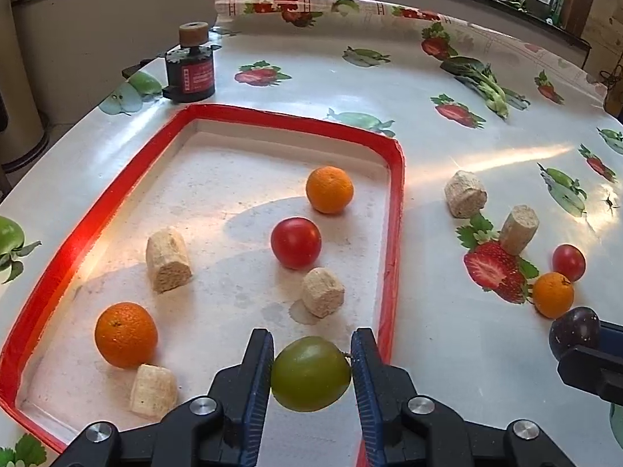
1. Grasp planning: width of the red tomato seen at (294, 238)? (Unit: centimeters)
Approx. 3.1 cm.
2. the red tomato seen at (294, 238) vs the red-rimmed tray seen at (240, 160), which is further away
The red-rimmed tray.
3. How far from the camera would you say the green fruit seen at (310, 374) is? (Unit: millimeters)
Approx. 110 mm.
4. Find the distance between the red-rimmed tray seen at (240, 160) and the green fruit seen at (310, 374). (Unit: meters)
Approx. 0.231 m.
